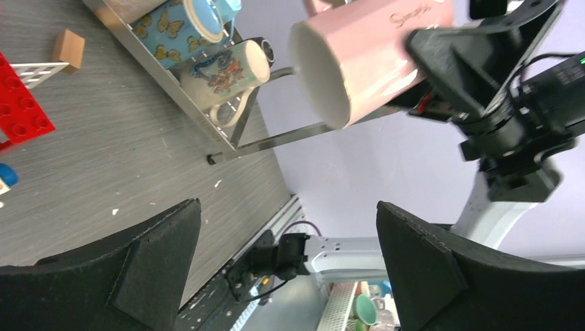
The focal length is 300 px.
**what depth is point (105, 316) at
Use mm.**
It's roughly 72 mm from the lens.

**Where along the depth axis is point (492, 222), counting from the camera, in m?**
Looks like 0.404 m.

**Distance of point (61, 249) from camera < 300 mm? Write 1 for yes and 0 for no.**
0

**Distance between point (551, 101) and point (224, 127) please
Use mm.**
Estimated: 463 mm.

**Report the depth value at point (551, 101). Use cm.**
That's 26.7 cm.

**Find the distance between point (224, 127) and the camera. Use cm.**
About 55.7 cm.

